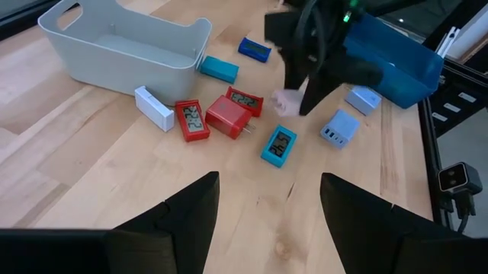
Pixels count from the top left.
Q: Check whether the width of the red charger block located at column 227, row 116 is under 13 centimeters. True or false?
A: True
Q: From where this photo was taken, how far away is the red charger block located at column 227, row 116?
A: Close to 36 centimeters.
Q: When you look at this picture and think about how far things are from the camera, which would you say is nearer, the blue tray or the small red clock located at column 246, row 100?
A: It's the small red clock.
